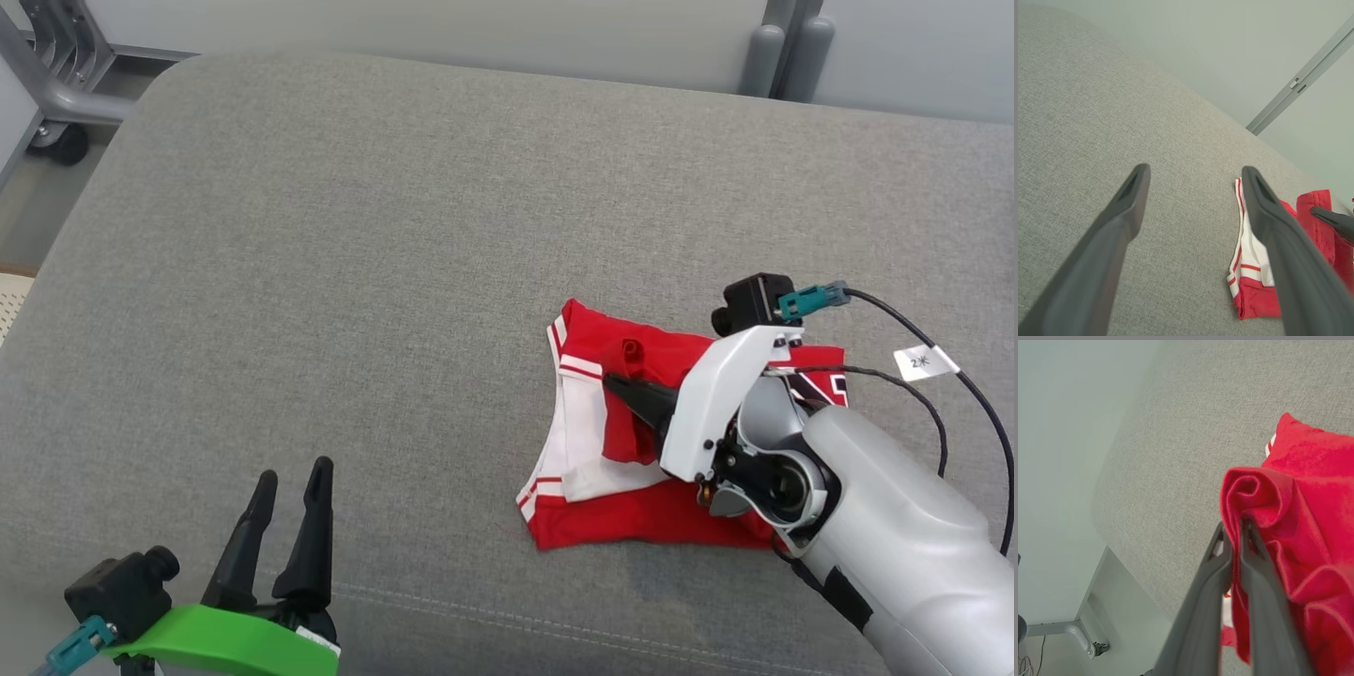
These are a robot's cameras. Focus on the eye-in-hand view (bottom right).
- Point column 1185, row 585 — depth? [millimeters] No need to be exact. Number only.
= 235
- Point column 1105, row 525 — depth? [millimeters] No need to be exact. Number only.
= 398
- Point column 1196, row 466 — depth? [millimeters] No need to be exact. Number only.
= 258
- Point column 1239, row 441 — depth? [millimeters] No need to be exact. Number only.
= 220
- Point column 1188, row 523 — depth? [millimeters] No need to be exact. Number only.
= 245
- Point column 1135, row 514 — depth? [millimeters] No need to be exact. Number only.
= 332
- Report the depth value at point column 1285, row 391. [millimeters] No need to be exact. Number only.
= 196
